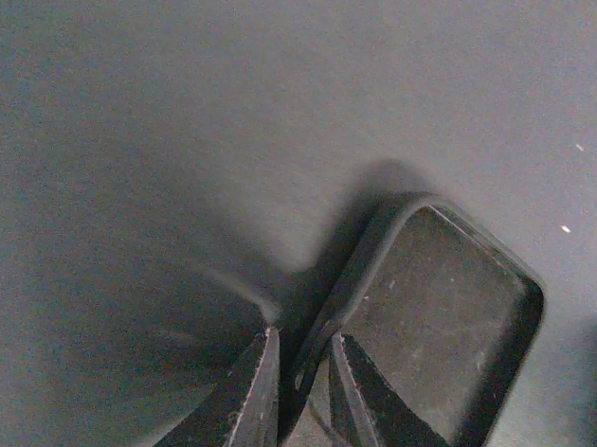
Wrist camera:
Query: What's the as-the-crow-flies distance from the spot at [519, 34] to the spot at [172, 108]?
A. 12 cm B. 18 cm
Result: A
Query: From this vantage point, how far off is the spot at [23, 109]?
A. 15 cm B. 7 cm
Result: B
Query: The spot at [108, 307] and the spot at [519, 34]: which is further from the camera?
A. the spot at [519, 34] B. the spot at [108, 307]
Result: A
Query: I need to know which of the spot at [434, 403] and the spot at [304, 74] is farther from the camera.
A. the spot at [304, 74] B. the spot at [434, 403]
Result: B
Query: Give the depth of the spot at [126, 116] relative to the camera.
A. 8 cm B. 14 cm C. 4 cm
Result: A
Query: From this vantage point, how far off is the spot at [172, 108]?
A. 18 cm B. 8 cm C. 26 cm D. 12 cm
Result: B
